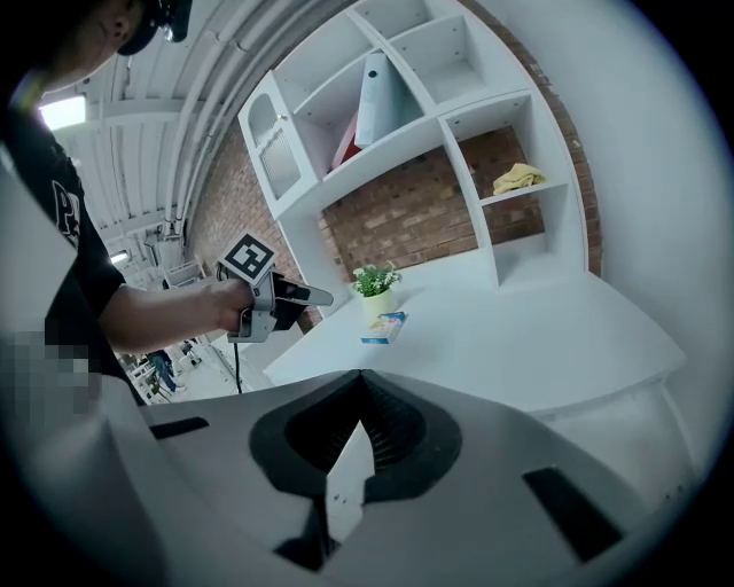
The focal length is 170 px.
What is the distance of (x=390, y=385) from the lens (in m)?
0.084

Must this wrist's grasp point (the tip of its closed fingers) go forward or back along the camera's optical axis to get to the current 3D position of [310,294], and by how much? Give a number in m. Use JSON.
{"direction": "forward", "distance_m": 0.174}

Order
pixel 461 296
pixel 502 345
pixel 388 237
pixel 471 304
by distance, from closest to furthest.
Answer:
pixel 502 345
pixel 471 304
pixel 461 296
pixel 388 237

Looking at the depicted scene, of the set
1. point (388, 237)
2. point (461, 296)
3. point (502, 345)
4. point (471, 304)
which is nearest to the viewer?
point (502, 345)

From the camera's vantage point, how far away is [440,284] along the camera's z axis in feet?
2.092

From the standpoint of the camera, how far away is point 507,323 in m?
0.303

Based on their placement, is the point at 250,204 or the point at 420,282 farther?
the point at 250,204

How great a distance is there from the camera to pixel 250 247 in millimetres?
219

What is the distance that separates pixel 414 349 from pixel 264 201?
54.27 inches

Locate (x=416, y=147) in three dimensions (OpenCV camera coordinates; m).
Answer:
(0.186, -0.489, 0.490)

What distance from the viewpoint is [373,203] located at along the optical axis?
0.792m

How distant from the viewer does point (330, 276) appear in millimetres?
902

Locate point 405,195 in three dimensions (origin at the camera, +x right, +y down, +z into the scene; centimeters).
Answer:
(18.9, -41.6, 71.2)

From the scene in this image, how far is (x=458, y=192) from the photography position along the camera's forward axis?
61.0cm

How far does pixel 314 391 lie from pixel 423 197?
0.806 metres

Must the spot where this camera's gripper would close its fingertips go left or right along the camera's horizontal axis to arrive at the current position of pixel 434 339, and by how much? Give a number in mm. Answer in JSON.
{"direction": "right", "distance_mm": 170}

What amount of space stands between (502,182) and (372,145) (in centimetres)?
38.0

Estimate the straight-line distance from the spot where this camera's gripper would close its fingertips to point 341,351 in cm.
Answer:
41.2

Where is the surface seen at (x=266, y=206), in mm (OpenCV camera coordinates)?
(-721, -606, 1127)

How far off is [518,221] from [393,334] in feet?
2.258

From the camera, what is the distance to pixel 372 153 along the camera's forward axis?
44.6cm

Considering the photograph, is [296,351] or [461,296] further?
[296,351]

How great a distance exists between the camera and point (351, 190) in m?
0.742

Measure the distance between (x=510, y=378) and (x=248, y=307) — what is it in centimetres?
41.4

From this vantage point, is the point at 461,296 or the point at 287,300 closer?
the point at 287,300

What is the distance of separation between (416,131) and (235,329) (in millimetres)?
634

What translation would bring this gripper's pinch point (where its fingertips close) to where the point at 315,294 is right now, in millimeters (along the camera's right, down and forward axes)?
(-73, -43, 178)
